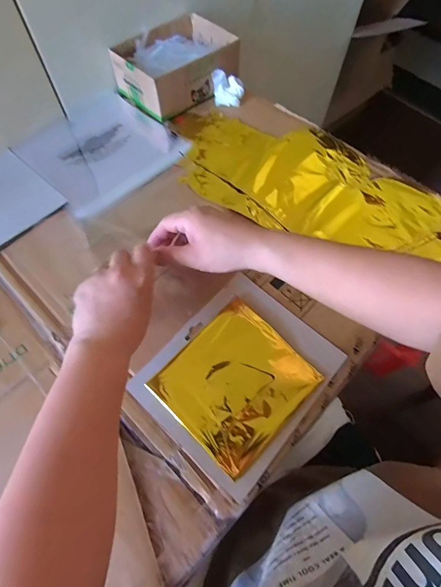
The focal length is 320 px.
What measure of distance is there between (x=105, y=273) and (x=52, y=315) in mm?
136

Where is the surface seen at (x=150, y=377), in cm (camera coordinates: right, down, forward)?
(-7.6, 9.2, 35.4)

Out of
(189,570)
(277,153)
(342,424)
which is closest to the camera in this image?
(189,570)

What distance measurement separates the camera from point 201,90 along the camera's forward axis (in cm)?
56.1

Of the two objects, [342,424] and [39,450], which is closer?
[39,450]

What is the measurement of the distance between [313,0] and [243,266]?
115.0 centimetres

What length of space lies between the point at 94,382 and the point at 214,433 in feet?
0.456

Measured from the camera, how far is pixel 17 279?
41.3 cm

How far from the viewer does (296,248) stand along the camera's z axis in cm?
31.2

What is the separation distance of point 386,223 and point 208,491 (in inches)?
16.01

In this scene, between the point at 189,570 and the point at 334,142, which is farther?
the point at 334,142

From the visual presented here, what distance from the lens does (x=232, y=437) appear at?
332mm

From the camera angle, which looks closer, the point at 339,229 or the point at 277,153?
the point at 339,229

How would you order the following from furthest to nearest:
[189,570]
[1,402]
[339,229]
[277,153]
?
[277,153], [339,229], [1,402], [189,570]

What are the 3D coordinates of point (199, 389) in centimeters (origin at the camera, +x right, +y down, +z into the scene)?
(-2.3, 10.3, 34.7)

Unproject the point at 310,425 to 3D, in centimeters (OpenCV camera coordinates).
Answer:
(9.6, 14.1, 34.7)

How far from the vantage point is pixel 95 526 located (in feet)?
0.704

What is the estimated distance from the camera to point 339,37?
1065mm

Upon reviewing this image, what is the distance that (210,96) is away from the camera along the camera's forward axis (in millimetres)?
576

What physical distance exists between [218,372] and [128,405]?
101mm

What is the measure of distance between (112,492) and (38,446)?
0.213 ft

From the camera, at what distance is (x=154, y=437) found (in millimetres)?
334

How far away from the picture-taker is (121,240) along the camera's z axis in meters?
0.431
